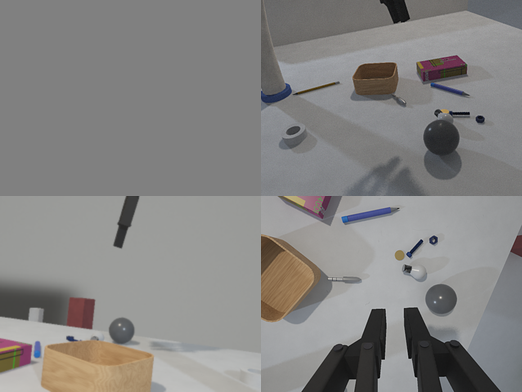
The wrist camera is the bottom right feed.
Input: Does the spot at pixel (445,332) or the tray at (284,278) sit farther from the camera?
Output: the spot at pixel (445,332)
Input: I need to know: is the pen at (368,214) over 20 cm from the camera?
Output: yep
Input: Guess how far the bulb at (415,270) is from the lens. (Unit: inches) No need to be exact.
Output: approx. 13 in
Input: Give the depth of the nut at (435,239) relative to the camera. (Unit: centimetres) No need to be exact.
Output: approx. 34 cm
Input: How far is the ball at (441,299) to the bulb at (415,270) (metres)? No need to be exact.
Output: approx. 0.08 m
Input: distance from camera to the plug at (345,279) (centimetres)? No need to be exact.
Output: approx. 31 cm
